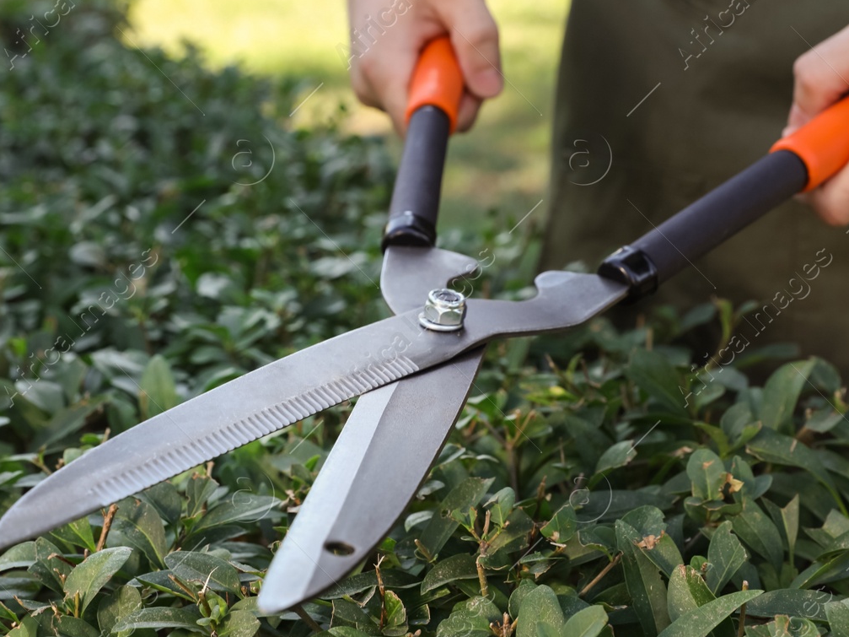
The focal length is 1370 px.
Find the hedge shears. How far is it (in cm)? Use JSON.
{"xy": [414, 348], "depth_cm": 66.4}
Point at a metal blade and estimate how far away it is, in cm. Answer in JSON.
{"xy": [286, 402], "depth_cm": 61.9}
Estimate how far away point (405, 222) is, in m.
0.765
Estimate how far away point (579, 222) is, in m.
1.035
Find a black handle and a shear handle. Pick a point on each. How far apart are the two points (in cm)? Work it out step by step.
Black handle: pixel (705, 223), depth ≈ 75.0 cm
Shear handle: pixel (426, 146), depth ≈ 81.9 cm
Difference across the image ≈ 16.1 cm
Depth difference = 81.9 - 75.0 = 6.9 cm
Distance = √(difference across the image² + depth difference²) = √(16.1² + 6.9²) = 17.5 cm
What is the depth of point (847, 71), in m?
0.769
